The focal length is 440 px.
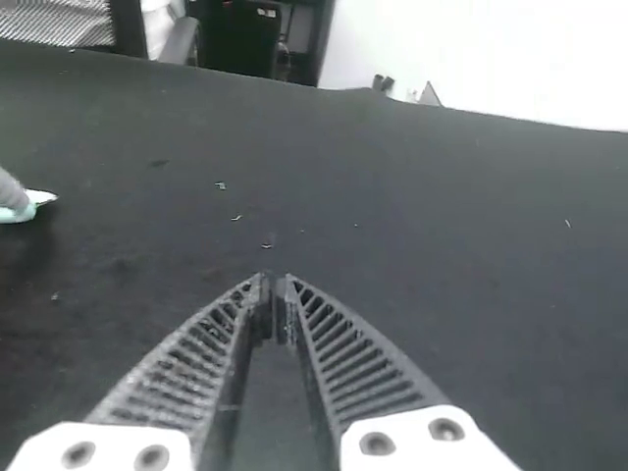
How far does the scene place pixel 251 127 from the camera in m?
0.38

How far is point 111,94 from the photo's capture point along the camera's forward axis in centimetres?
38.4

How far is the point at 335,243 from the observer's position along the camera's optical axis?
29.3cm

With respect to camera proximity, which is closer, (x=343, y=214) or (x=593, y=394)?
(x=593, y=394)

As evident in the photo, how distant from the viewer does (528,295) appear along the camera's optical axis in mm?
283

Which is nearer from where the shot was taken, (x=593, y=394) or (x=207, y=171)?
(x=593, y=394)

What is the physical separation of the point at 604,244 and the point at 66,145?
0.40m

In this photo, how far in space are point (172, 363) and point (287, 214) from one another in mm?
215

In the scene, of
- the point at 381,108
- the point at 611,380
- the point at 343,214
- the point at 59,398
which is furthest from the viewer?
the point at 381,108

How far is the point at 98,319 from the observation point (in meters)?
0.23

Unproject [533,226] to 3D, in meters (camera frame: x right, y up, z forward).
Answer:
(0.168, 0.003, 0.334)

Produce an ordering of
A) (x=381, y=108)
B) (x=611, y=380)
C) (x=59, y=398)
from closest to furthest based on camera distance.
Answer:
(x=59, y=398)
(x=611, y=380)
(x=381, y=108)

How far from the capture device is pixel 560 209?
0.35 metres

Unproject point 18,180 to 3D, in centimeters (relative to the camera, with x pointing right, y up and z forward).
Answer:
(-19.3, 3.3, 29.5)

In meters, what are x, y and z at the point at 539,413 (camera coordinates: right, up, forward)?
(0.117, -0.094, 0.227)

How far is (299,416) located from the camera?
0.21 metres

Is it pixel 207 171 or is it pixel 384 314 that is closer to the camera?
pixel 384 314

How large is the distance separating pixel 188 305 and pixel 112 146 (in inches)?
6.30

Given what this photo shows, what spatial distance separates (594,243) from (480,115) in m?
0.17

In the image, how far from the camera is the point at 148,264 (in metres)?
0.26

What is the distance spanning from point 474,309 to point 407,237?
6.5cm

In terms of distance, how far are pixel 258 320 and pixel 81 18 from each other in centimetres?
64.3

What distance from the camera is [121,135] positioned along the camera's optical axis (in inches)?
13.58
